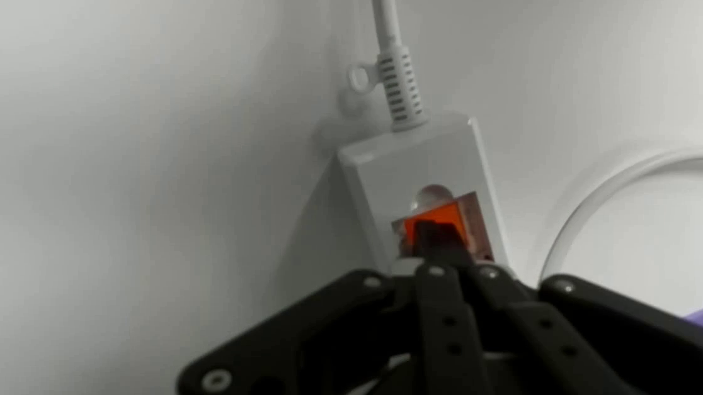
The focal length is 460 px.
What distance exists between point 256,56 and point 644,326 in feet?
0.538

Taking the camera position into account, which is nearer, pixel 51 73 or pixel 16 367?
pixel 51 73

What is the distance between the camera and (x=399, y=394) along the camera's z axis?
0.085 meters

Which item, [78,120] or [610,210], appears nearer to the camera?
[78,120]

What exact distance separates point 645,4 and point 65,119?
25.9 cm

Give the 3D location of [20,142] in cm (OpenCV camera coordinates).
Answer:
(-13.2, -2.2, 18.6)

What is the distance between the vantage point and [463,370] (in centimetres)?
8.1

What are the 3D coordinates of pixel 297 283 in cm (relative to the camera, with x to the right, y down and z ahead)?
(-2.5, 4.1, 21.8)

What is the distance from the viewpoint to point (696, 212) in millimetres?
242

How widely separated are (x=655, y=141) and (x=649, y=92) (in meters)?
0.025

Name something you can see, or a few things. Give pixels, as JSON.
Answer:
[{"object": "power cord", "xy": [386, 24]}, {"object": "orange rocker switch", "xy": [450, 214]}]

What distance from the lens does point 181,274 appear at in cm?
20.8

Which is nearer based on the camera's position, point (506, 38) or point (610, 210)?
point (506, 38)

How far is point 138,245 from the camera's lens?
7.94 inches

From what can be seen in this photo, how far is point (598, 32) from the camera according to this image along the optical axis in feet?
0.702

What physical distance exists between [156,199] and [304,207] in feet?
0.208

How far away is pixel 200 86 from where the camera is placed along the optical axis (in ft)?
0.631

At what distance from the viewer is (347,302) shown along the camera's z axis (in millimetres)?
110
